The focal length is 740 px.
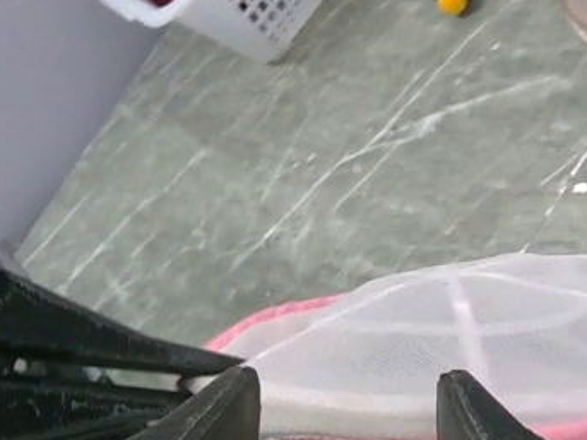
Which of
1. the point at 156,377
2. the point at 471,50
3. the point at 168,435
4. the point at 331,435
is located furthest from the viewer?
the point at 471,50

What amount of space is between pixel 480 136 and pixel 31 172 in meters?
0.496

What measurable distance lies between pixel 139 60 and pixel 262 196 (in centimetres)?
31.6

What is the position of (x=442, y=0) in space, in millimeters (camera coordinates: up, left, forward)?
(139, -96, 480)

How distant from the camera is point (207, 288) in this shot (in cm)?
52.8

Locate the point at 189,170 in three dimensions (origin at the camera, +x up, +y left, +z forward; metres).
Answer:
(0.039, 0.082, 0.617)

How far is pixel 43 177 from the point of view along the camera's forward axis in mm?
775

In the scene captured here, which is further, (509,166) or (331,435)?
(509,166)

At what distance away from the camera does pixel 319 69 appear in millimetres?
566

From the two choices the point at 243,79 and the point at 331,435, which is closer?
the point at 331,435

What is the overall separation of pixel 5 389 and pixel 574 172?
29.9cm

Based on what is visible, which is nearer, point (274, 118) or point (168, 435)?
point (168, 435)

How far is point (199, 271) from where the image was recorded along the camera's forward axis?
0.544m

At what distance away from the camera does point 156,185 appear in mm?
640

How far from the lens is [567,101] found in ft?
1.307

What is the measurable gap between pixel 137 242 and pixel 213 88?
147 millimetres

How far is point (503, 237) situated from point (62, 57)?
1.701ft

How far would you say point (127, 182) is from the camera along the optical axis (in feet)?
2.214

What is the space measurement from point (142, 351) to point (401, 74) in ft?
1.163

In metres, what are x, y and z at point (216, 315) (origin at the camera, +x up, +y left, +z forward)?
(-0.065, 0.051, 0.506)

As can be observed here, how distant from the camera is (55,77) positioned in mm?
751

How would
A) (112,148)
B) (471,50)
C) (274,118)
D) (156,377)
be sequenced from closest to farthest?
(156,377), (471,50), (274,118), (112,148)

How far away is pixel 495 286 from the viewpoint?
0.645 ft
